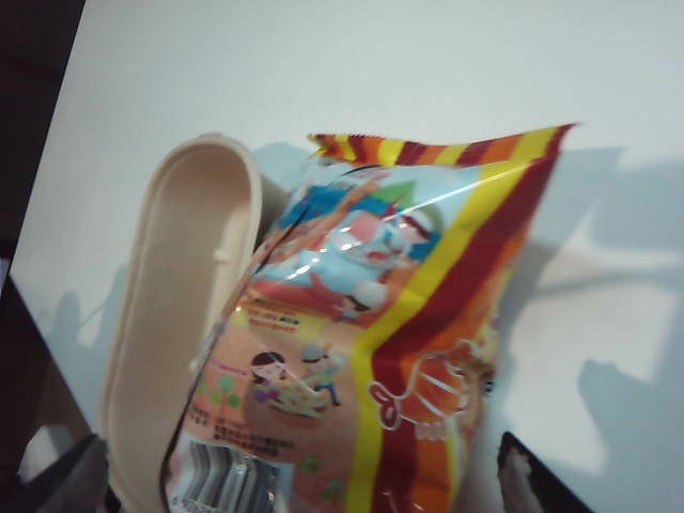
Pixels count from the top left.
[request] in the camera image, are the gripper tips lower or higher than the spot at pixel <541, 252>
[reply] The gripper tips are lower in the camera image.
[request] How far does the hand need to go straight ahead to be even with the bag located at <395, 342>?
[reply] 3.7 cm.
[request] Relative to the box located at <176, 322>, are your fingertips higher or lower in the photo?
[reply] In the photo, the fingertips appear lower than the box located at <176, 322>.
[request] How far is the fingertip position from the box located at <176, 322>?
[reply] It's 21.2 cm.
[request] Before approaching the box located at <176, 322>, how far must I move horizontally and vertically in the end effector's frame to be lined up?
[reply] It's 9.5 cm left and 10.2 cm down.
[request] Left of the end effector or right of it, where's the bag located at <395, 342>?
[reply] Right, as far as I can tell.
